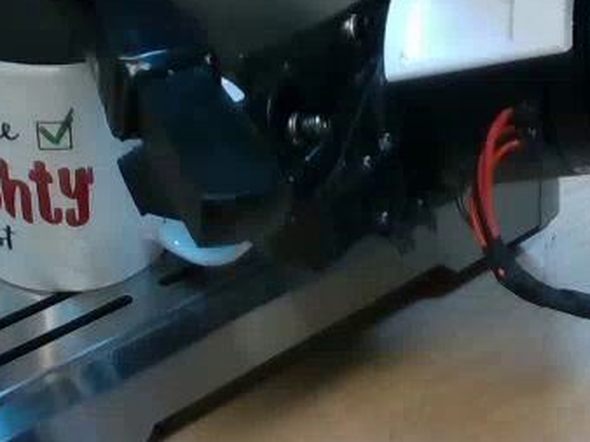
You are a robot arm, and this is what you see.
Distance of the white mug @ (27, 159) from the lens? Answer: roughly 34.3 centimeters
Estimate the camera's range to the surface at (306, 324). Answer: roughly 41.3 centimeters
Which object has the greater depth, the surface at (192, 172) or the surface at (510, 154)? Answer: the surface at (510, 154)
